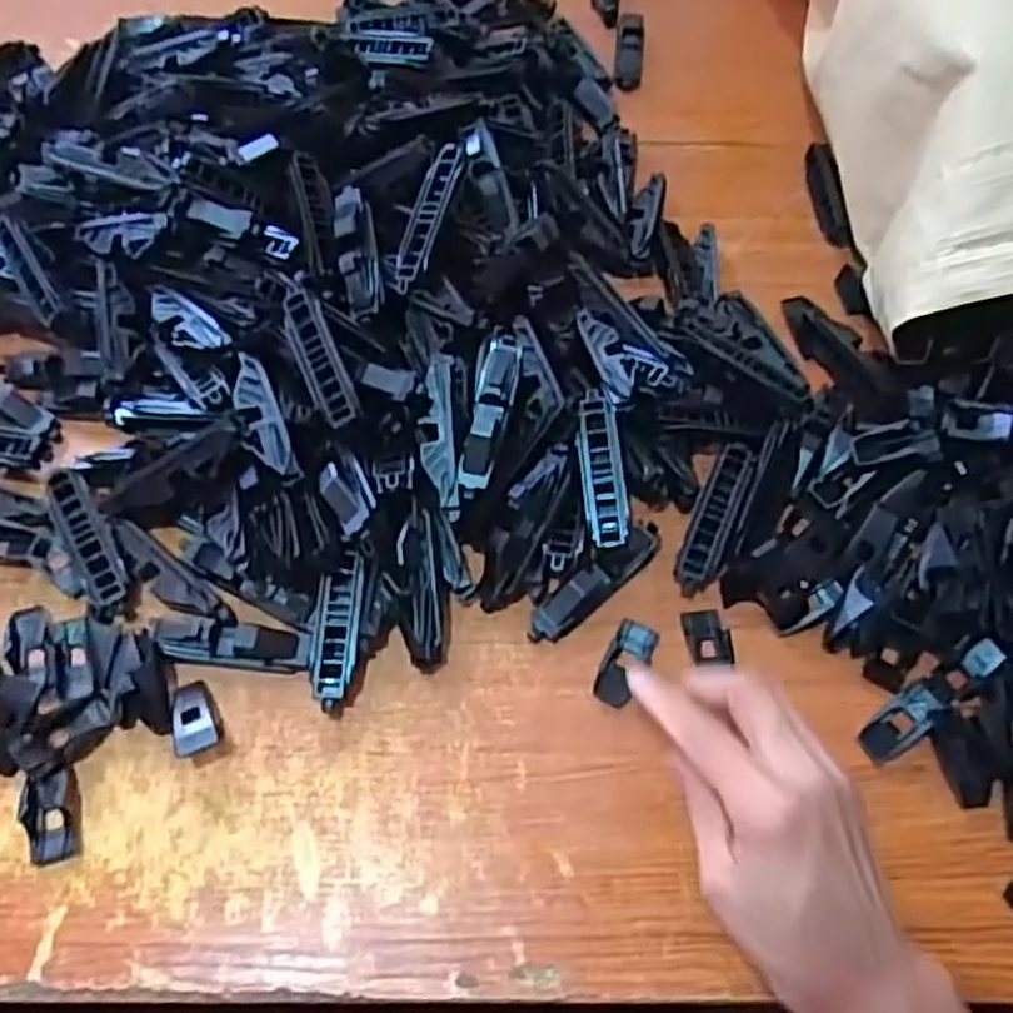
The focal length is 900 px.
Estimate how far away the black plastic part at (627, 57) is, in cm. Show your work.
Endpoints: (631, 12), (626, 92)
Actual span ≈ 5.7 cm
Span in pixels = √((631 − 626)² + (92 − 12)²) = 80 px
Distance = focal length × actual span / span in pixels = 900 × 5.7 / 80 = 64.1 cm
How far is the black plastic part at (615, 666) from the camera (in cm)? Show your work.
Endpoints: (644, 624), (605, 704)
Actual span ≈ 4.1 cm
Span in pixels = √((644 − 605)² + (704 − 624)²) = 89 px
Distance = focal length × actual span / span in pixels = 900 × 4.1 / 89 = 41.5 cm
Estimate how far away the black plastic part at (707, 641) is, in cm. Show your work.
Endpoints: (707, 609), (707, 666)
Actual span ≈ 2.6 cm
Span in pixels = 666 − 609 = 57 px
Distance = focal length × actual span / span in pixels = 900 × 2.6 / 57 = 41.1 cm
